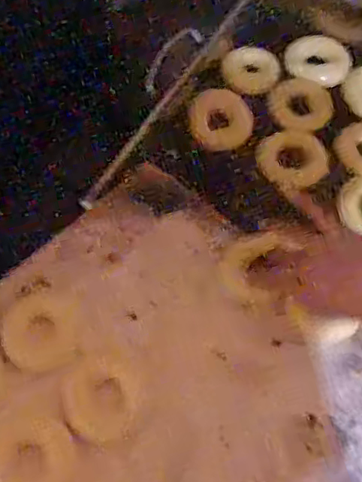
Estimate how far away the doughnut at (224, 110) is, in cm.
90.7
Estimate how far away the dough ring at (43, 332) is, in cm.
65.1
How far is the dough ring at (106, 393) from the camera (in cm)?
61.6
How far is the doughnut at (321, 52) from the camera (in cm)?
96.1
